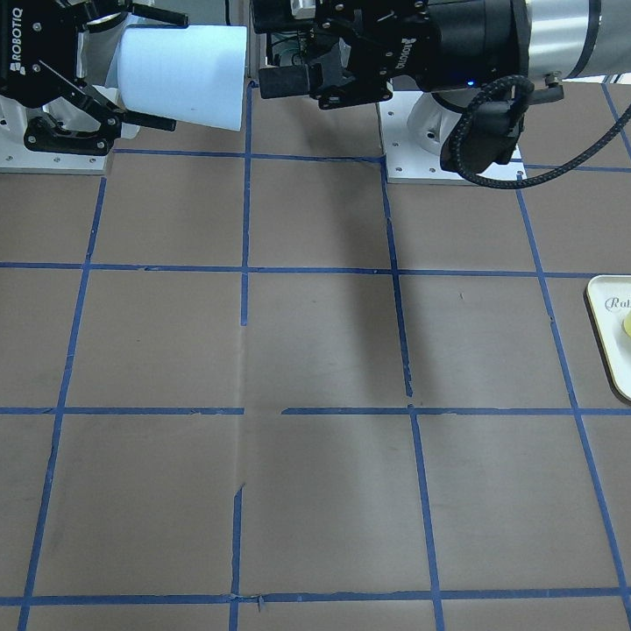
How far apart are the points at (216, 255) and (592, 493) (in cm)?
64.4
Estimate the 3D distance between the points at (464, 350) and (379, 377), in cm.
14.0
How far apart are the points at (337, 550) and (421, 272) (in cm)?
45.4
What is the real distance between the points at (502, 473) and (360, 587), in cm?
24.8
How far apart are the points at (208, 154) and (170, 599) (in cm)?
72.2
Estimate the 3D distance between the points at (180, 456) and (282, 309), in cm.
26.9
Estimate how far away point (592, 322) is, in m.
0.946
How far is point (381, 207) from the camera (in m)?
1.045
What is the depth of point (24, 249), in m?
0.967
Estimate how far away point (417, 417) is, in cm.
85.7
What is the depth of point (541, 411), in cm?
87.0
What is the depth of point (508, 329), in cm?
94.0
